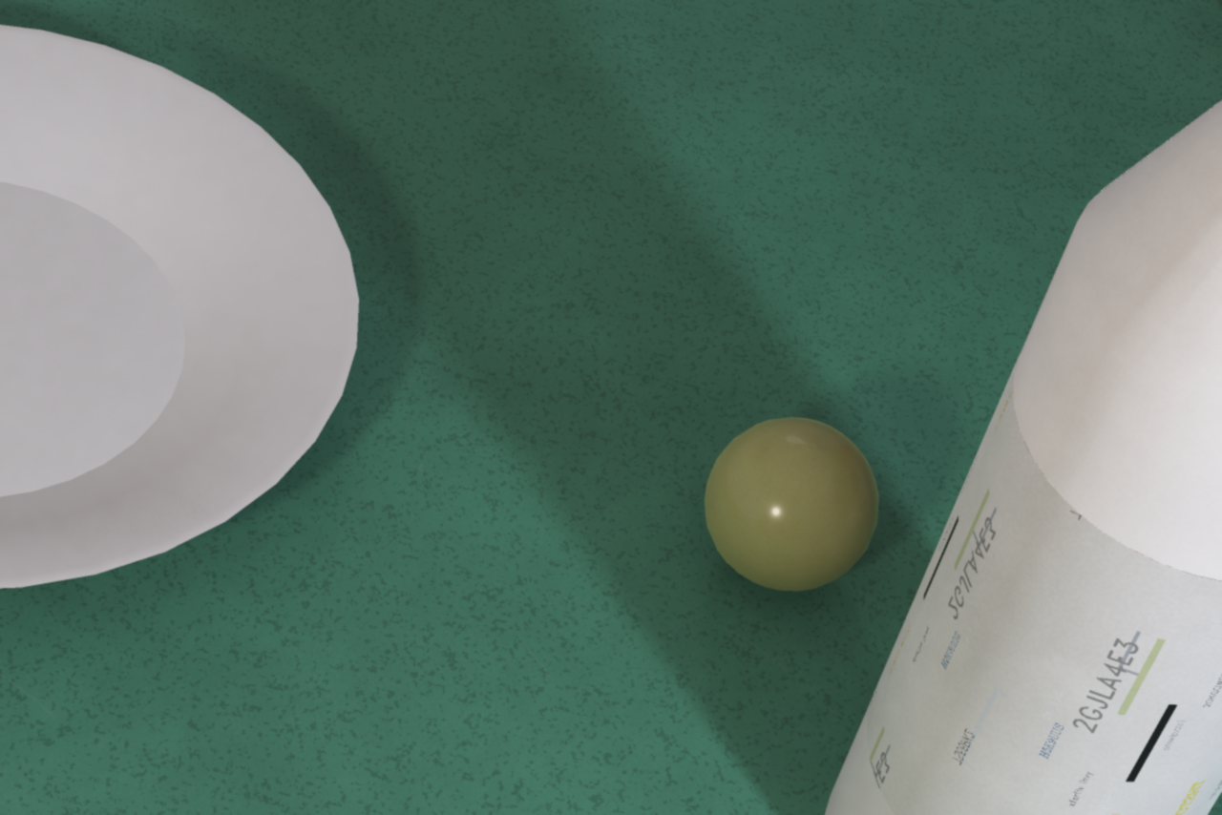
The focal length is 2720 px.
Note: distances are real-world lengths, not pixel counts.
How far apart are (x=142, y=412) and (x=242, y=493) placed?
50 millimetres

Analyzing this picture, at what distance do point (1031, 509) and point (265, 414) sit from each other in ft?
0.728

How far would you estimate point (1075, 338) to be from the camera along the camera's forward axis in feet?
1.616

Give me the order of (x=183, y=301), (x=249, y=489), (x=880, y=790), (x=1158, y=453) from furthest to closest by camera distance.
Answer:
(x=183, y=301)
(x=249, y=489)
(x=880, y=790)
(x=1158, y=453)

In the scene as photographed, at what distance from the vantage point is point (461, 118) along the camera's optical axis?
77.6 cm

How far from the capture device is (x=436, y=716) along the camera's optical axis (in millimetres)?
631

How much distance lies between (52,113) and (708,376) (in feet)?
0.620

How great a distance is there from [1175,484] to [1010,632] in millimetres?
60

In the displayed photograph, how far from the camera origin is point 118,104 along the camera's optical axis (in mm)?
728

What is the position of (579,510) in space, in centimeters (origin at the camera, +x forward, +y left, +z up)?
(68.3, 0.8, -2.6)

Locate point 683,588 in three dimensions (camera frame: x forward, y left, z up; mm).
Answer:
(672, -18, -45)

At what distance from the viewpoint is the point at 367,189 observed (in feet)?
2.456

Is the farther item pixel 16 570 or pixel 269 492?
pixel 269 492

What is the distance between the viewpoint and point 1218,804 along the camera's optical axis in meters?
0.658

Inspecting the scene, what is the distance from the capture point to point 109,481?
0.651m

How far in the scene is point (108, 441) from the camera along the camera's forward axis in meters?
0.664

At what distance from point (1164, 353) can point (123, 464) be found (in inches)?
11.12

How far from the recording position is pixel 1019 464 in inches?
20.35

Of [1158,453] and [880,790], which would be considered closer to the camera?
[1158,453]

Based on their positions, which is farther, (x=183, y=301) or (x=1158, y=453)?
(x=183, y=301)

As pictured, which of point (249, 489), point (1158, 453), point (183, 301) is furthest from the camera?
point (183, 301)

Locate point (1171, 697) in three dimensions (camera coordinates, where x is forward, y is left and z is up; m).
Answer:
(0.525, -0.108, -0.056)

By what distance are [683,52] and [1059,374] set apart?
1.107 feet
